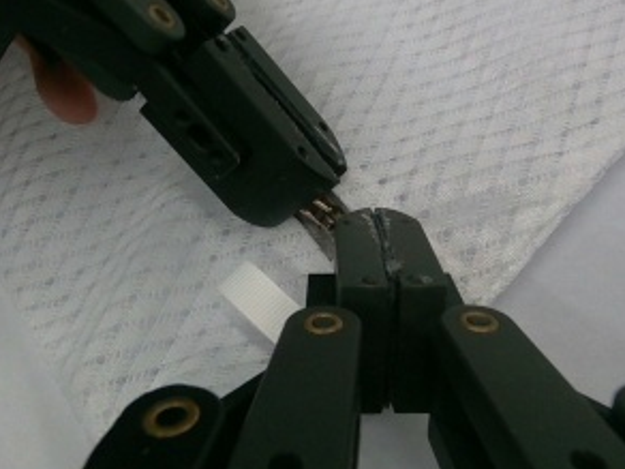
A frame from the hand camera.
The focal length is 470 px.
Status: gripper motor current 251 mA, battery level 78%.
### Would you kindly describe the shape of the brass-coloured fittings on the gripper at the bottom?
They are round, like small rings.

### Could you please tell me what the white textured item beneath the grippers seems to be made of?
Thin, mesh-like fabric.

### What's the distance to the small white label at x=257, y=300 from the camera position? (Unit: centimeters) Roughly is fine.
12 cm

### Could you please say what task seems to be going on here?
Two dark grippers seem to be handling a small metallic piece over a white mesh item.

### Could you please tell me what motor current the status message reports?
The reported gripper motor current is 251 mA.

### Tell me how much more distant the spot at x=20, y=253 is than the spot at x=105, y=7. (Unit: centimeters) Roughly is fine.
6 cm

